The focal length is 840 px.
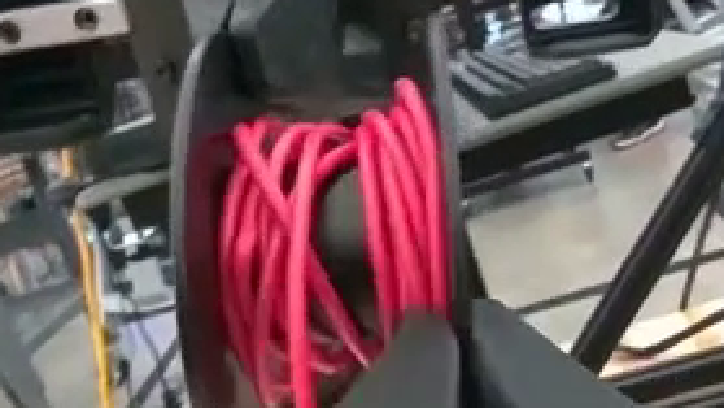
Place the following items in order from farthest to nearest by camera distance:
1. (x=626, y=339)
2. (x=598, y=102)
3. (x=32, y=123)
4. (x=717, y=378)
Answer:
(x=598, y=102) > (x=626, y=339) > (x=717, y=378) > (x=32, y=123)

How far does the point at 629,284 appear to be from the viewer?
56.0 centimetres

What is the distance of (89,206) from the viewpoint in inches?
41.10

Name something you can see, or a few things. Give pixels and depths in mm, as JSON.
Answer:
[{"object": "black disc", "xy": [193, 302], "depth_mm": 116}, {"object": "small coil", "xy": [330, 261], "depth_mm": 120}]

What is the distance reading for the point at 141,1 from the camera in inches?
7.33

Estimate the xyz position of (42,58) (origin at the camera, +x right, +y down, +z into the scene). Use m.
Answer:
(-0.082, -0.037, 0.218)

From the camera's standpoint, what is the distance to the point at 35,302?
3.43 meters

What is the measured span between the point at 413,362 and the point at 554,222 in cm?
351.0

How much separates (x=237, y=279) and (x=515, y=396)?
5.5 centimetres

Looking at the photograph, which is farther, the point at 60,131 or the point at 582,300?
the point at 582,300

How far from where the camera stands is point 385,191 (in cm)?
11.3

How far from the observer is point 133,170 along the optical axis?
103.8 centimetres

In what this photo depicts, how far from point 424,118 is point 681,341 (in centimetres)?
64.7

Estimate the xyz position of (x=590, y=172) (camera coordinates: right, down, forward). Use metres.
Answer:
(1.083, -0.148, 3.946)

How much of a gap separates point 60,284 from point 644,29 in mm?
3646

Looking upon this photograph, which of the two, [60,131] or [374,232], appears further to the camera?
[60,131]

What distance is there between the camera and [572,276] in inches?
114.78

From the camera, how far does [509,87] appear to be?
1045mm
